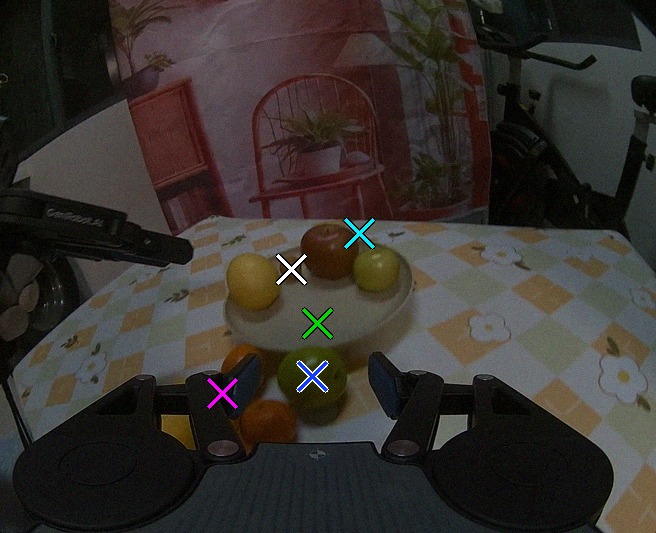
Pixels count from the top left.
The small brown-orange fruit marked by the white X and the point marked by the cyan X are 156 mm apart.
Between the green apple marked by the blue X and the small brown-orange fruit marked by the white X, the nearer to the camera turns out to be the green apple.
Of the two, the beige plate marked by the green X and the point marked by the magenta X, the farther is the beige plate marked by the green X.
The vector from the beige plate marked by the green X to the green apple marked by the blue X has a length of 103 mm.
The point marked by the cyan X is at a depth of 462 mm.
